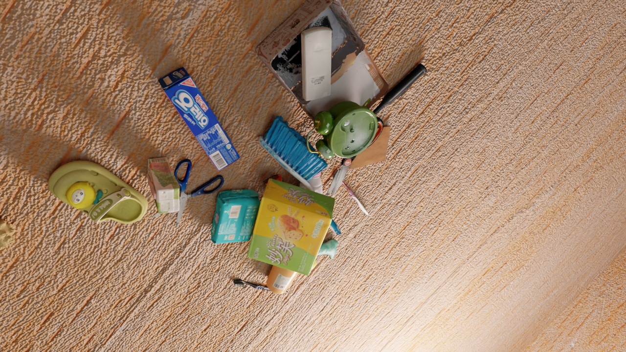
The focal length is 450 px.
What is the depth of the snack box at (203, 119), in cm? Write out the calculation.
Edges: (169, 72), (230, 163)
Actual size across the line of sight ≈ 21.0 cm
Apparent size = √((230 − 169)² + (163 − 72)²) = 110 px
Distance from the camera = focal length × actual size ÷ apparent size = 450 × 21.0 ÷ 110 = 85.9 cm
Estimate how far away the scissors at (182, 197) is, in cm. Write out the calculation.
Edges: (148, 180), (224, 180)
Actual size across the line of sight ≈ 16.0 cm
Apparent size = 224 − 148 = 76 px
Distance from the camera = focal length × actual size ÷ apparent size = 450 × 16.0 ÷ 76 = 94.7 cm
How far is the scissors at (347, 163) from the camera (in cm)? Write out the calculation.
Edges: (388, 130), (330, 196)
Actual size across the line of sight ≈ 21.1 cm
Apparent size = √((388 − 330)² + (196 − 130)²) = 88 px
Distance from the camera = focal length × actual size ÷ apparent size = 450 × 21.1 ÷ 88 = 107.9 cm
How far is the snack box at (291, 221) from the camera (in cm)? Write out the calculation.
Edges: (303, 188), (277, 267)
Actual size across the line of sight ≈ 18.9 cm
Apparent size = √((303 − 277)² + (267 − 188)²) = 83 px
Distance from the camera = focal length × actual size ÷ apparent size = 450 × 18.9 ÷ 83 = 102.5 cm
